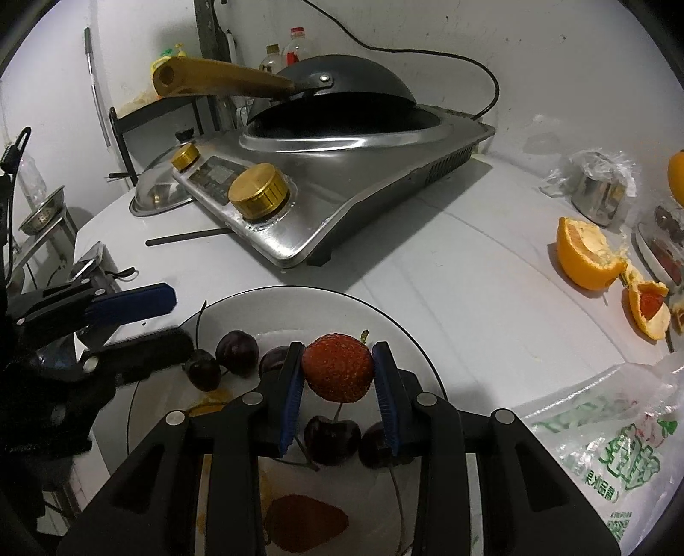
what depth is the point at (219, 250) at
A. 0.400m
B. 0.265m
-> B
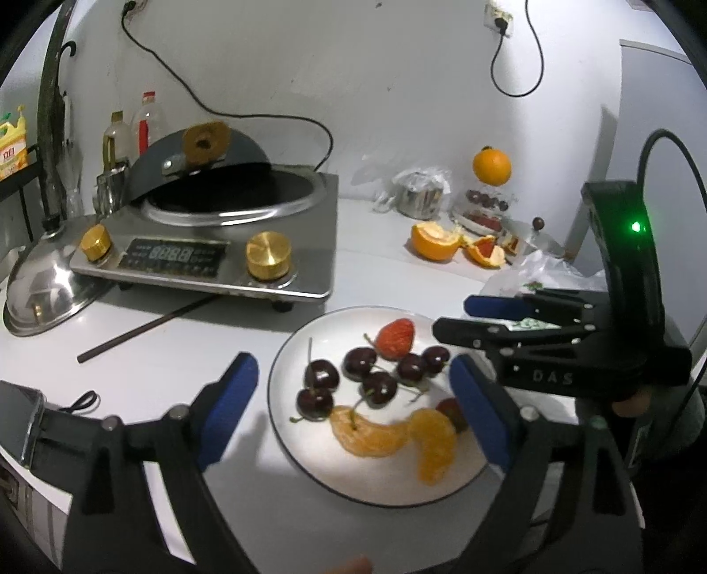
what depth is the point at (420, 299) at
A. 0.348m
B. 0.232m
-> A
